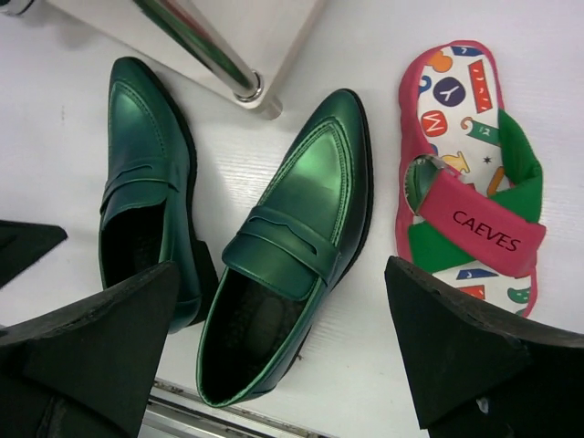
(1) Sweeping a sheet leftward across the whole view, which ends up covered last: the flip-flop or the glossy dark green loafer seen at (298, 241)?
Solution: the glossy dark green loafer
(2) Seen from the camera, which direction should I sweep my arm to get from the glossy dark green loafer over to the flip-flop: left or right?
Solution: right
